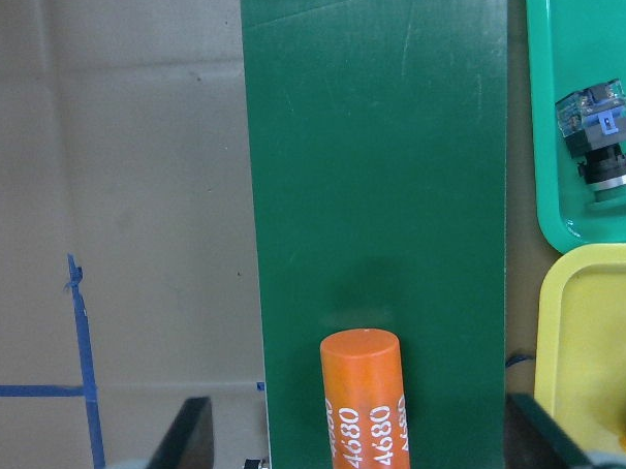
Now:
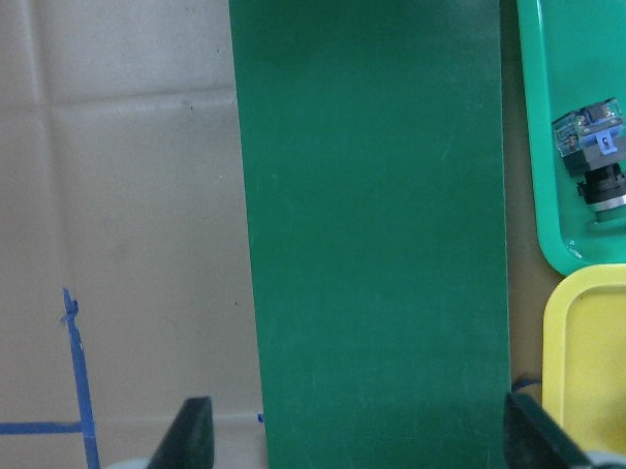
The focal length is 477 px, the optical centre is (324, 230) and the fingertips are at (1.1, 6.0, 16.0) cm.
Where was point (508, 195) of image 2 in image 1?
[509, 176]
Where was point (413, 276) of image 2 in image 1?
[414, 250]
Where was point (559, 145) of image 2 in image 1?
[561, 125]
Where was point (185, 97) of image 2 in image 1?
[193, 68]
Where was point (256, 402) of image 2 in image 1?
[256, 370]
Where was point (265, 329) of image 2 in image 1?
[269, 296]
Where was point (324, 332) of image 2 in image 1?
[327, 303]
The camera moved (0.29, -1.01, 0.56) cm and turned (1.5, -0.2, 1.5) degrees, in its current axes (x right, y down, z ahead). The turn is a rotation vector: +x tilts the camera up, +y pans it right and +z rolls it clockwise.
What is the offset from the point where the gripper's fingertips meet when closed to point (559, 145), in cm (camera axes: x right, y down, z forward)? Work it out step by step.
In image 1: (561, 125)
Lens distortion: small
Without the rotation = (561, 125) rotated by (-1.5, 0.2, -1.5) degrees = (559, 132)
Shift in y = 132 − 145 = -13 px
Pixels from centre = 132 − 230 = -98 px
Depth = (focal length × move down − pixels from centre × move ahead) / shift = (477 × (-1.01) − (-98) × 0.56) / (-13) = (-481.77 − (-54.88)) / (-13) = -426.89 / (-13) = 32.8 cm
Right of the camera = (x − centre x) × depth / focal length = (559 − 324) × 32.8 / 477 = 16.2 cm
Down from the camera = (y − centre y) × depth / focal length = (145 − 230) × 32.8 / 477 = -5.8 cm
From the fingertips = (right, down, depth) − fingertips = (16.2, -5.8, 32.8) − (1.1, 6.0, 16.0) = (15.1, -11.8, 16.8) cm
Between the fingers? no
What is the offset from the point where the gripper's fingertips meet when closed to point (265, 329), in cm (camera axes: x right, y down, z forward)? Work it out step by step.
In image 1: (269, 296)
Lens distortion: small
Without the rotation = (269, 296) rotated by (-1.5, 0.2, -1.5) degrees = (272, 310)
Shift in y = 310 − 329 = -19 px
Pixels from centre = 310 − 230 = 80 px
Depth = (focal length × move down − pixels from centre × move ahead) / shift = (477 × (-1.01) − 80 × 0.56) / (-19) = (-481.77 − 44.8) / (-19) = -526.57 / (-19) = 27.7 cm
Right of the camera = (x − centre x) × depth / focal length = (265 − 324) × 27.7 / 477 = -3.4 cm
Down from the camera = (y − centre y) × depth / focal length = (329 − 230) × 27.7 / 477 = 5.7 cm
From the fingertips = (right, down, depth) − fingertips = (-3.4, 5.7, 27.7) − (1.1, 6.0, 16.0) = (-4.5, -0.3, 11.7) cm
Between the fingers? no
